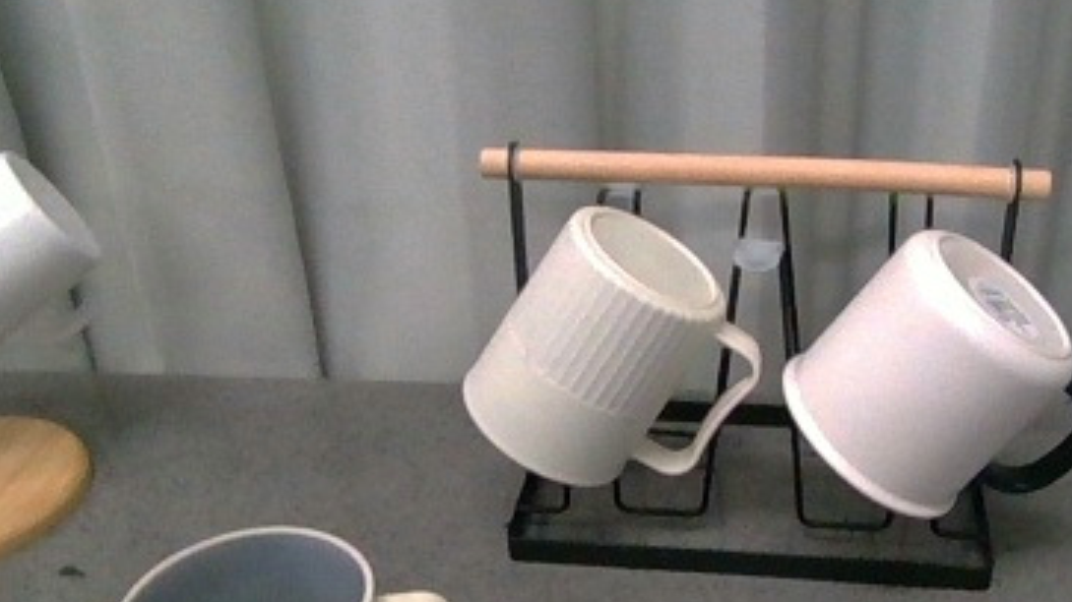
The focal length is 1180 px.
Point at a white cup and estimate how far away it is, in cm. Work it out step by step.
Position in the image: (612, 317)
Edge pixels: (544, 473), (693, 257)
Apparent size = √((693 - 544)² + (473 - 257)²) = 262 px
True size ≈ 11.4 cm
Depth = focal length · true size / apparent size = 1180 · 11.4 / 262 = 51.3 cm
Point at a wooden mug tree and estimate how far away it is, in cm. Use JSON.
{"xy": [10, 479], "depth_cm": 60.1}
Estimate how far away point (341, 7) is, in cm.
60.6
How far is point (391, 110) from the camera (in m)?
0.628
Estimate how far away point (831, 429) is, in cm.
48.0
